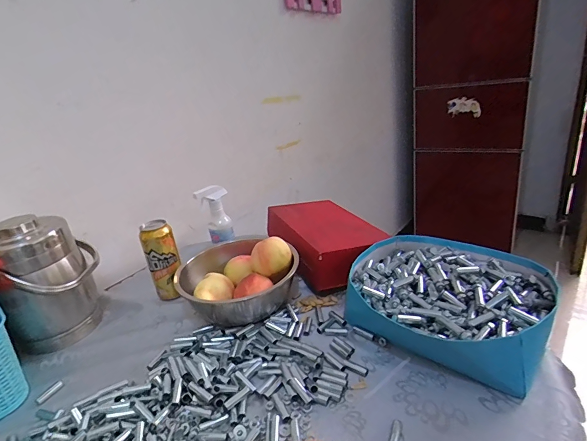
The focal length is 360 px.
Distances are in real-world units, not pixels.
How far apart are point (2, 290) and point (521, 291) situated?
2.825 feet

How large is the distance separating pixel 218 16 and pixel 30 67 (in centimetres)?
55.5

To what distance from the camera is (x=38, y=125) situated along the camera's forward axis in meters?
0.74

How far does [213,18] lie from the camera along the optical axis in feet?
3.46

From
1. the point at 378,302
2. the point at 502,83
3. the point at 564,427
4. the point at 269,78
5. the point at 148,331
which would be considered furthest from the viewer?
the point at 502,83

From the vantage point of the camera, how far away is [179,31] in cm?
99.7

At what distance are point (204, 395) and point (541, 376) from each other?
1.519ft

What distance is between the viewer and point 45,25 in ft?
2.33

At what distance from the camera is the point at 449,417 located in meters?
0.46

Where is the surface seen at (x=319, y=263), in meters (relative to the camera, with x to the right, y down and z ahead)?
(0.050, 0.082, 0.686)

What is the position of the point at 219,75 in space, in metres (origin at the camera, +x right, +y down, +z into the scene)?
(-0.228, -0.446, 1.111)

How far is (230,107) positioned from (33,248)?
71.6 centimetres

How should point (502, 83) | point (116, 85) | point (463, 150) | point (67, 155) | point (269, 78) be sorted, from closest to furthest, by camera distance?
point (67, 155), point (116, 85), point (269, 78), point (502, 83), point (463, 150)

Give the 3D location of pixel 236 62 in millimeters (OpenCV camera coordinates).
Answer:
(-178, -495, 1132)

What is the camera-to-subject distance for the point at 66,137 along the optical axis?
0.79m

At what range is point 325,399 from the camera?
0.50 meters

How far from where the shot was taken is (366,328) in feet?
1.99

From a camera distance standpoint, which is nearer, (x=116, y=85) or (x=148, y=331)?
(x=148, y=331)

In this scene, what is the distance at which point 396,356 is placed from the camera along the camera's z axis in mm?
562

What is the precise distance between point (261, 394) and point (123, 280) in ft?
1.76

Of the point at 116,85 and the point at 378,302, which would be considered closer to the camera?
the point at 378,302

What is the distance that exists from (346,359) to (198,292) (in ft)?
0.97

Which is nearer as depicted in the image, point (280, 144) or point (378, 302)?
point (378, 302)
